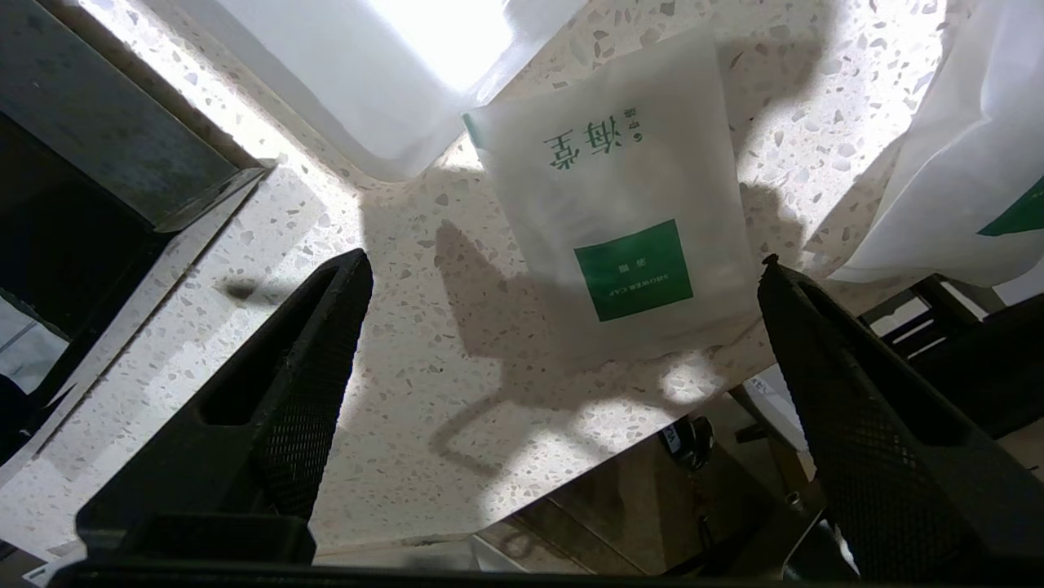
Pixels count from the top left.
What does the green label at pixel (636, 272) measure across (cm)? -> From the image, the width of the green label at pixel (636, 272) is estimated at 2.9 cm.
